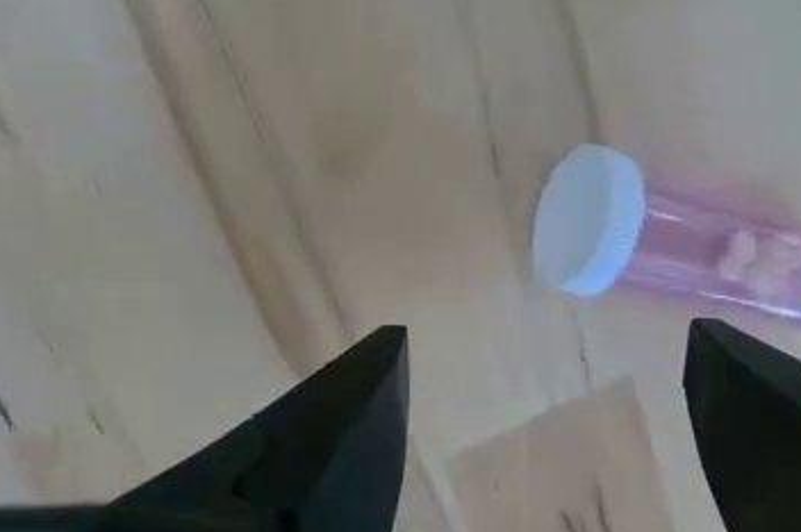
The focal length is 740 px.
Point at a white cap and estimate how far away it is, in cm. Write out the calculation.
Location: (592, 198)
Opposite edges: (568, 292), (609, 148)
Size in pixels = √((609 - 568)² + (292 - 148)²) = 150 px
Real size ≈ 2.9 cm
Distance = focal length × real size / size in pixels = 740 × 2.9 / 150 = 14.3 cm
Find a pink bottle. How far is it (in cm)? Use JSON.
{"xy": [699, 269], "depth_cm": 15.5}
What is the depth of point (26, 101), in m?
0.115
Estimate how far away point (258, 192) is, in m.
0.127
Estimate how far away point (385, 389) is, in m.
0.092
